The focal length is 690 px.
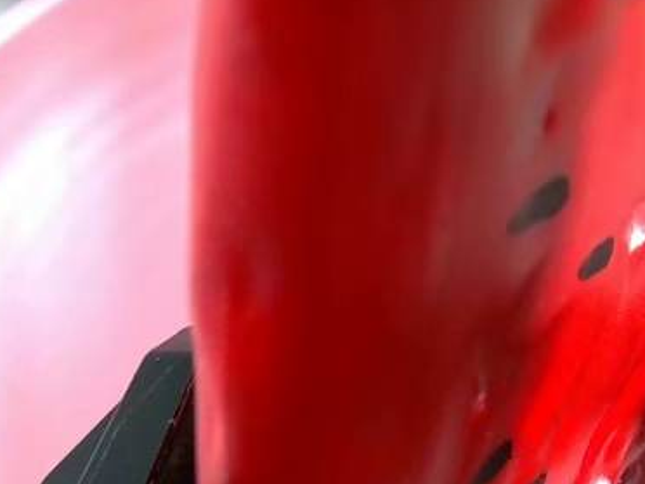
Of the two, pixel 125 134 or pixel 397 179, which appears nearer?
pixel 397 179

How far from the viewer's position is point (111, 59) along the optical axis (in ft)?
0.525

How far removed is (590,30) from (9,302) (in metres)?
0.139

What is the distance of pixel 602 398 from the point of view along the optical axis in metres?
0.072

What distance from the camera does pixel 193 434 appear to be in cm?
7.1

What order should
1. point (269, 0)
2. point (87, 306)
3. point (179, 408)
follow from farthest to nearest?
1. point (87, 306)
2. point (179, 408)
3. point (269, 0)

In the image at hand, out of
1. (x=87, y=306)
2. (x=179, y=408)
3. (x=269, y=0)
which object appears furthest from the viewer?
(x=87, y=306)

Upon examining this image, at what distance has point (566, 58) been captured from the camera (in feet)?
0.200

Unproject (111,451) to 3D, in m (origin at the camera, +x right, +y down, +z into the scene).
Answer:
(-0.021, 0.021, 0.069)

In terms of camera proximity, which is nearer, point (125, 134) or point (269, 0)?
point (269, 0)

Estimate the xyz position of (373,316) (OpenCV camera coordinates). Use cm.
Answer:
(0.5, 0.7, 6.0)

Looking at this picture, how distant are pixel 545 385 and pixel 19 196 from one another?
135mm

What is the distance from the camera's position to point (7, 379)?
0.154 metres

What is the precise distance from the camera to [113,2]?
15.8 centimetres

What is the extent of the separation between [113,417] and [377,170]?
0.129 feet

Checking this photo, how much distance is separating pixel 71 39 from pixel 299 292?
0.415ft

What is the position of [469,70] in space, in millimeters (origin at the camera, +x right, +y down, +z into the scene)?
(12, -14, 56)

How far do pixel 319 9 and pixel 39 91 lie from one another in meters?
0.130

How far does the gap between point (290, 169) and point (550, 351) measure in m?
0.031

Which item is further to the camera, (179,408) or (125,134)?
(125,134)

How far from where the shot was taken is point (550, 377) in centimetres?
6.5

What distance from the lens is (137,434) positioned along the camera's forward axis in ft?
0.230

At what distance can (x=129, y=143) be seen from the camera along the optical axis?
0.158m
